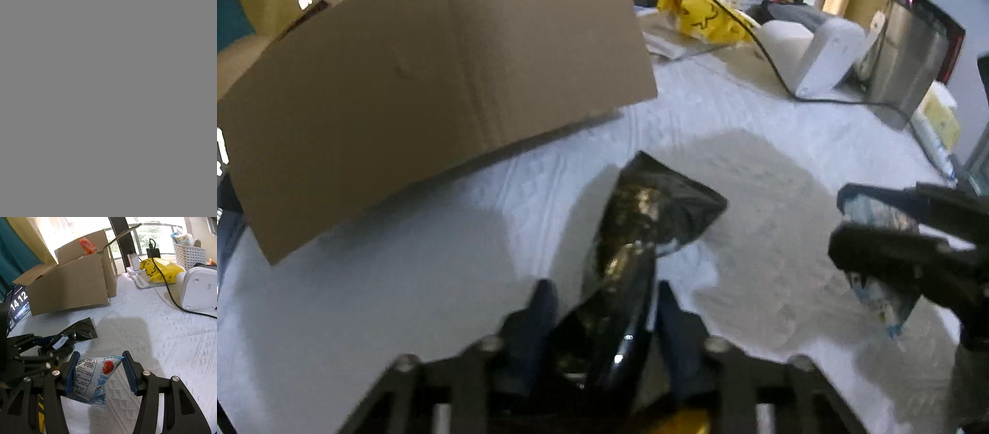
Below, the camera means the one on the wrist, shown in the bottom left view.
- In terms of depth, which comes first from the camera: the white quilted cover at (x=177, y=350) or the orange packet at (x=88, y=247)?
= white quilted cover
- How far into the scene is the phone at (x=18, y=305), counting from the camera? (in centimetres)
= 39.0
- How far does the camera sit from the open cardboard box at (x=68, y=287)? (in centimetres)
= 22.4
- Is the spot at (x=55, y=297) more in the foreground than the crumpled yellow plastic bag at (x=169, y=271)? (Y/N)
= N
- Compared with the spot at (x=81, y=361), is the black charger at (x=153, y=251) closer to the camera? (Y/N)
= N
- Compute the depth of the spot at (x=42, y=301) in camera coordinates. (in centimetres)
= 25.6
